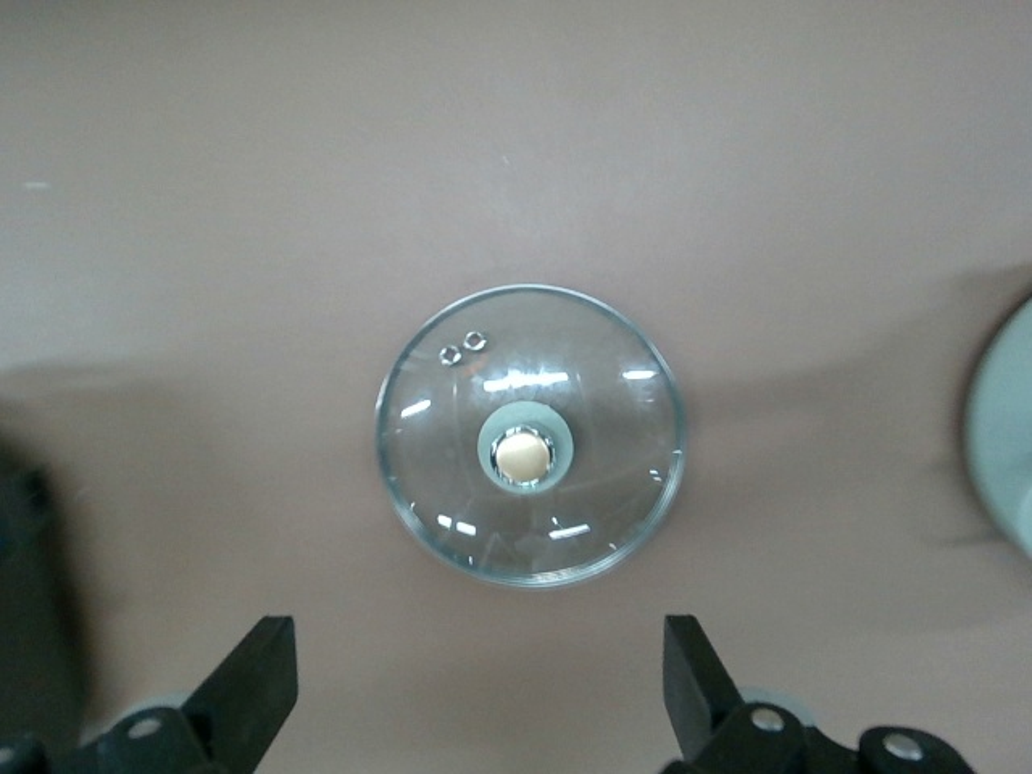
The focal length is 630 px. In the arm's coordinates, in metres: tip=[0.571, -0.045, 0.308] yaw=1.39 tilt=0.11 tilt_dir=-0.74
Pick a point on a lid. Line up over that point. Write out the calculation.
Lid: pixel (531, 432)
Spot straight below the gripper: (530, 407)
Offset right in the picture ~ 0.000 m
Offset up in the picture ~ -0.017 m
Picture right, in the arm's axes = (cos(yaw), sin(yaw)) = (cos(1.39), sin(1.39)) = (0.180, 0.984)
Picture up, in the arm's axes = (-sin(yaw), cos(yaw)) = (-0.984, 0.180)
Move = offset right * picture right + offset up * picture up = 0.000 * (0.180, 0.984) + (-0.017) * (-0.984, 0.180) = (0.017, -0.003) m
Goal = tip + move = (0.571, -0.045) + (0.017, -0.003) = (0.588, -0.048) m
Distance to move = sqrt(0.017**2 + (-0.003)**2) = 0.017 m
Lined up already (within 0.02 m)? 0.017 < 0.02, so yes
